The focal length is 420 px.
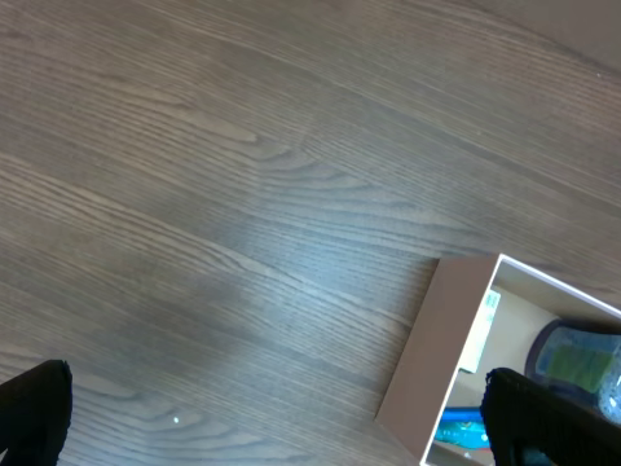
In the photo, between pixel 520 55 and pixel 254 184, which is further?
pixel 520 55

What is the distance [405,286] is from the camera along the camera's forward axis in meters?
0.46

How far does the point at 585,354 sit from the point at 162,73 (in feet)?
1.64

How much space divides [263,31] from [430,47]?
0.630ft

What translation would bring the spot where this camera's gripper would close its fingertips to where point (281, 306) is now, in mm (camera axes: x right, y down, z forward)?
(-23, 40, 333)

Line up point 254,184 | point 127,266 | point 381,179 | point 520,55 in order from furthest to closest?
point 520,55, point 381,179, point 254,184, point 127,266

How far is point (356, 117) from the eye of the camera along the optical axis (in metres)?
0.47

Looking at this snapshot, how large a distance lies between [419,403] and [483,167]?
270mm

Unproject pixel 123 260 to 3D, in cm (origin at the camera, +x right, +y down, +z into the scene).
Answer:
(-18.5, 2.7, 40.1)

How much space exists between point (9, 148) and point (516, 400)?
0.47 metres

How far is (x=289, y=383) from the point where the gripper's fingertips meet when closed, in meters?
0.35

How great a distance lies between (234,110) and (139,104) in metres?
0.10

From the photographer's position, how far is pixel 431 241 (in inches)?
18.38

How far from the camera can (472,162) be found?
487mm

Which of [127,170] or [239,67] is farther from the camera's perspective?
[239,67]

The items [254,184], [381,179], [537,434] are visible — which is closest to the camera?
[537,434]

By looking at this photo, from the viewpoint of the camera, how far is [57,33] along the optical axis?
0.41 meters

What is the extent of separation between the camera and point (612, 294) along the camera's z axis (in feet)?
1.66

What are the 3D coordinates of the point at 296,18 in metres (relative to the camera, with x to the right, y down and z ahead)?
(-0.016, -0.237, 0.463)

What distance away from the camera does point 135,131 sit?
0.42 metres

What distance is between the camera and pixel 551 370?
0.44 m

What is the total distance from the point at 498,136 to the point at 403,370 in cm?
28.6

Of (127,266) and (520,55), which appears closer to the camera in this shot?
(127,266)

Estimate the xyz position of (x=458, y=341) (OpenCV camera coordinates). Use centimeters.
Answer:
(12.3, 9.0, 36.0)

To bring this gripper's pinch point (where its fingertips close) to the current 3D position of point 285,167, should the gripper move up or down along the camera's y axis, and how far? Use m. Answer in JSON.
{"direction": "up", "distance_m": 0.103}

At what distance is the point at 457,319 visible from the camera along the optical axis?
0.38 m

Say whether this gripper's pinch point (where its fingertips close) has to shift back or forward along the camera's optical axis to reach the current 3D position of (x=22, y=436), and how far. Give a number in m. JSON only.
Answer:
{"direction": "back", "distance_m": 0.020}
